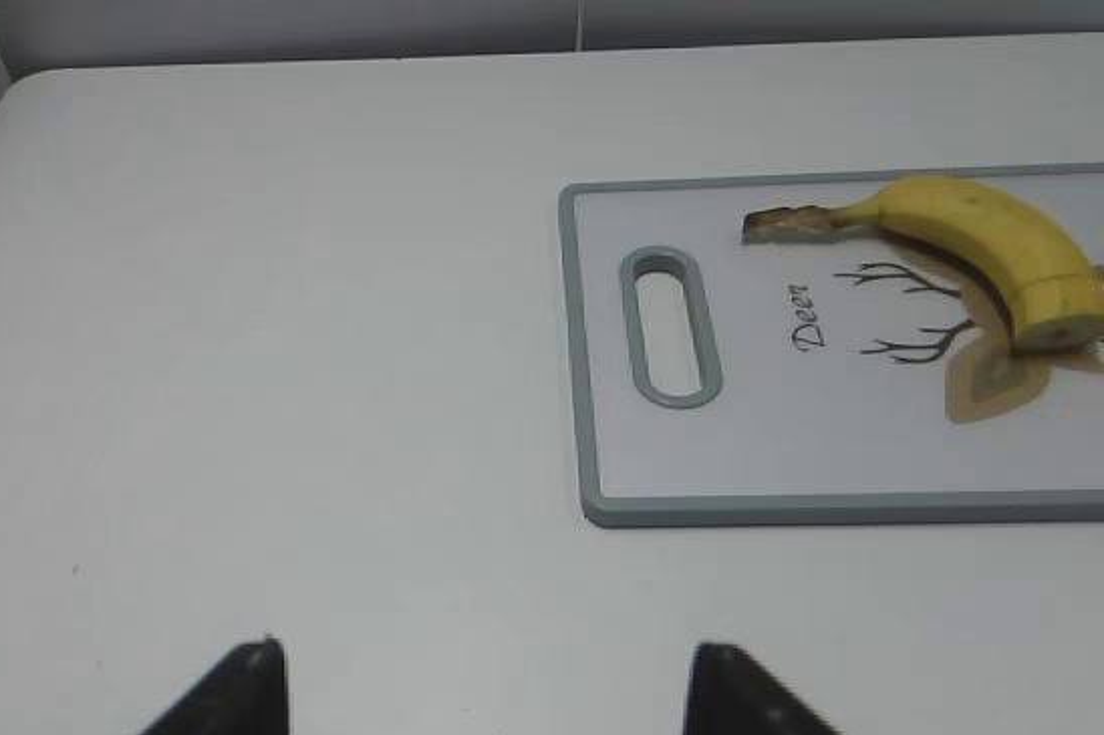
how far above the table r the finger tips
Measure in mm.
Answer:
218
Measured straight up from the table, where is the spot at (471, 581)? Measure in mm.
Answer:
0
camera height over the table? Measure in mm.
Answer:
330
